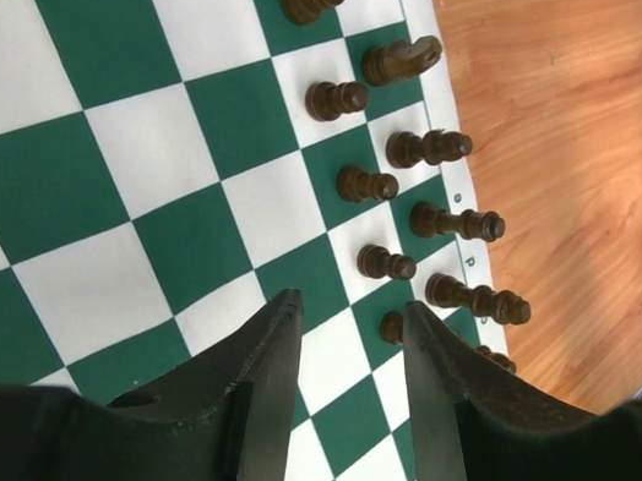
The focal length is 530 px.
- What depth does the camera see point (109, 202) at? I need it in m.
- That's 0.179 metres.
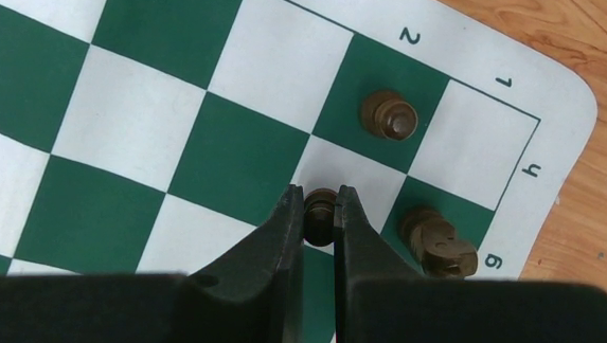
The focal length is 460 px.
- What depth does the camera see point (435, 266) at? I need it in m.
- That's 0.131 metres.
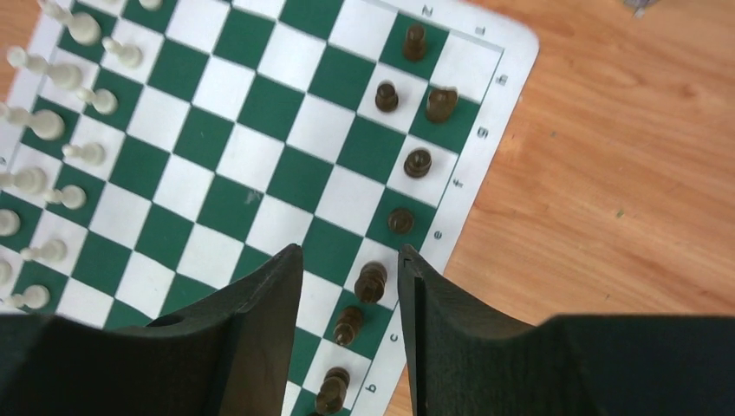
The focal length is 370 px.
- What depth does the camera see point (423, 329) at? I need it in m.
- That's 0.085 metres.
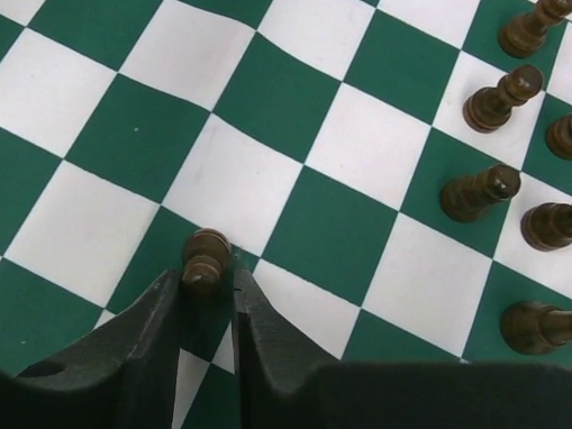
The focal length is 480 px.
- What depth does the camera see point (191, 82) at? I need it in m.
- That's 0.170 metres.
